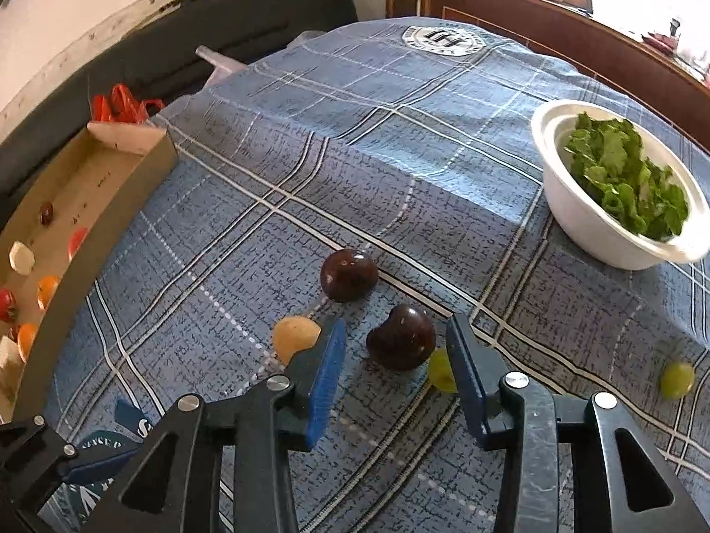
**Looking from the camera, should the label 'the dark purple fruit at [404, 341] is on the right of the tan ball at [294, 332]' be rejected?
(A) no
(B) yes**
(A) no

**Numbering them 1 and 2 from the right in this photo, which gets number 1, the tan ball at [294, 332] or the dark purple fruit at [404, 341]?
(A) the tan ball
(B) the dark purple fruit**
(B) the dark purple fruit

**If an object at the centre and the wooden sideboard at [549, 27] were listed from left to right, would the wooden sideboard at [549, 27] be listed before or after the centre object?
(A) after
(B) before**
(A) after

